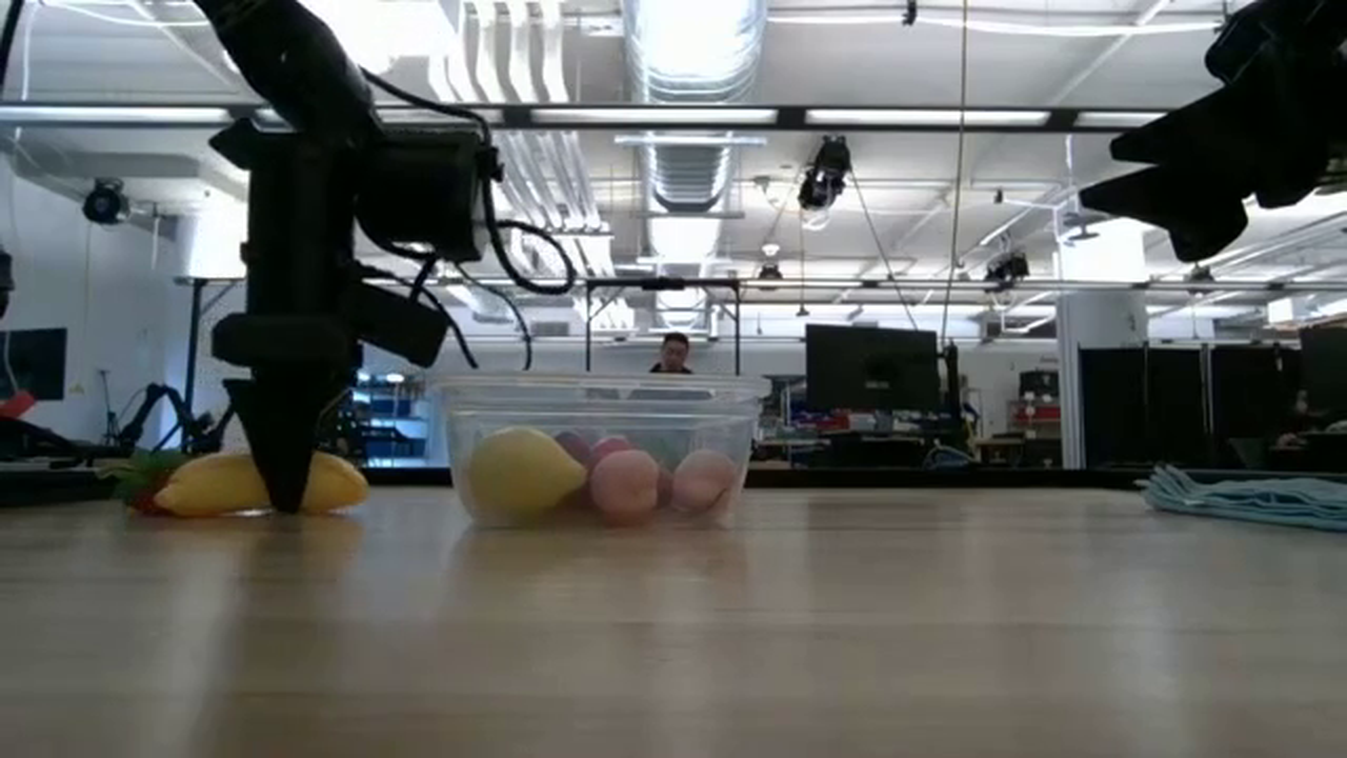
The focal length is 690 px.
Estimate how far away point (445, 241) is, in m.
0.41
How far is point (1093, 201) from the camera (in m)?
0.42
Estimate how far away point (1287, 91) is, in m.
0.33
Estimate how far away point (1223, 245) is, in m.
0.43
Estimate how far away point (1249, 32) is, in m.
0.39
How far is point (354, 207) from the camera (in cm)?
41.0
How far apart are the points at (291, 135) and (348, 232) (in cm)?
6.0
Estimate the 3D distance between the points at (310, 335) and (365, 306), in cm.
7.6
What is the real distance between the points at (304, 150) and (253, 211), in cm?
4.4
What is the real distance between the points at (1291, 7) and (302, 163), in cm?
54.2
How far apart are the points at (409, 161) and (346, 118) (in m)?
0.04
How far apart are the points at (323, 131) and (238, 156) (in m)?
0.05
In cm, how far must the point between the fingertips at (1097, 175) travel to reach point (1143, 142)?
3.3
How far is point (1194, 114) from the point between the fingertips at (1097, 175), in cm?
5.2
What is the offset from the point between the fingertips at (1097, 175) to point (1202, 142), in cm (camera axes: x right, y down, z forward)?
2.6, -0.4, -4.6
